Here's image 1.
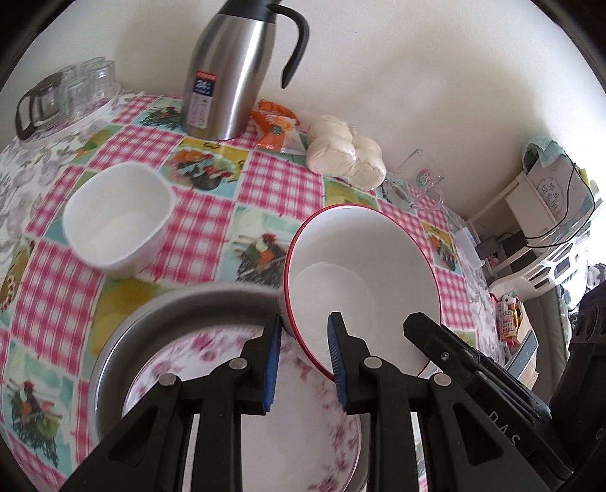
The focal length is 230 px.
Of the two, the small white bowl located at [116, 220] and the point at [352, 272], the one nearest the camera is the point at [352, 272].
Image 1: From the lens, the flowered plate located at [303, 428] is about 15.9 cm away.
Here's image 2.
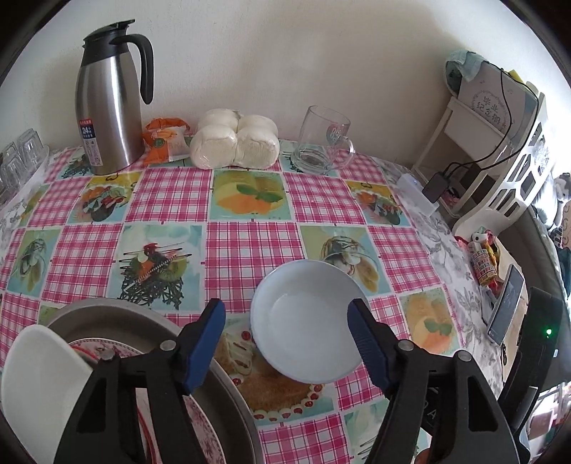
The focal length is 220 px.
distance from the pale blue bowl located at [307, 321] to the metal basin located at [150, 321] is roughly 14.2 cm
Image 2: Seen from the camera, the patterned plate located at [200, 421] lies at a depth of 10.9 cm.
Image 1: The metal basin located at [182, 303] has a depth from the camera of 15.3 cm.
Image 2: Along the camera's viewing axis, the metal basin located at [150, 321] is 14.0 cm out.
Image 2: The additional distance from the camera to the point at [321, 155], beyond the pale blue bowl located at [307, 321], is 16.7 cm.
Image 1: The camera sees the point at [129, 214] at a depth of 21.1 cm.
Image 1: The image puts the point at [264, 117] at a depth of 34.1 cm.
